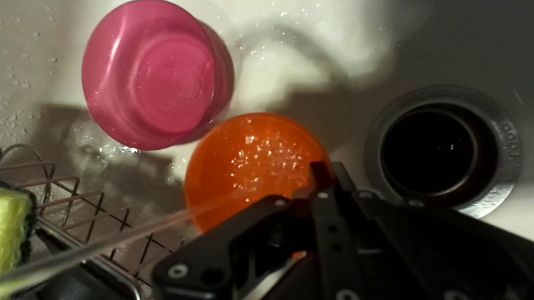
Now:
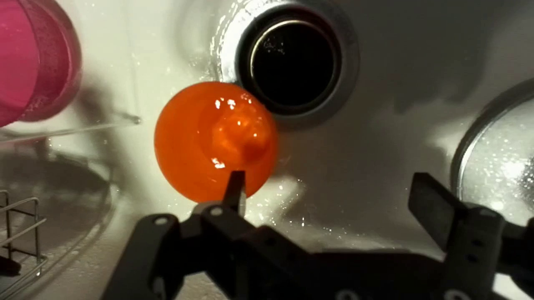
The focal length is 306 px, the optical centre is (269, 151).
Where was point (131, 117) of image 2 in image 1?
hidden
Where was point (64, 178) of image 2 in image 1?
[175, 204]
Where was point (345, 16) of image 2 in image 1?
[515, 128]
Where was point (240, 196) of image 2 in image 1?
on the gripper
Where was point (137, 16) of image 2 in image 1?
[297, 75]
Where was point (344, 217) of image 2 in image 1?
out of view
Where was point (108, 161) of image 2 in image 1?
hidden
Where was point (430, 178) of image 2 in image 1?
on the gripper
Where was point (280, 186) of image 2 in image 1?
hidden
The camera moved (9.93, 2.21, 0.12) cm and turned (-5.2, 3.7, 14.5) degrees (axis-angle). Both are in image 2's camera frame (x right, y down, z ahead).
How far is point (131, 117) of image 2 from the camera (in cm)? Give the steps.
Match in image 1: hidden, so can't triangulate
Estimated depth ≈ 28.0 cm
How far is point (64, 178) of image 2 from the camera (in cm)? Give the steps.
Match in image 1: (175, 204)
Lens distortion: small
With the camera's turn undone = (175, 204) rotated by (5.2, -3.7, -14.5) degrees = (168, 201)
Disparity in x = 168 - 64 = 104 px
Pixels from centre = 168 - 269 = -101 px
Depth = (focal length * move right - pixels from centre * move ahead) / disparity = (306 * 9.93 - (-101) * 0.12) / 104 = (3038.58 - (-12.12)) / 104 = 3050.7 / 104 = 29.3 cm
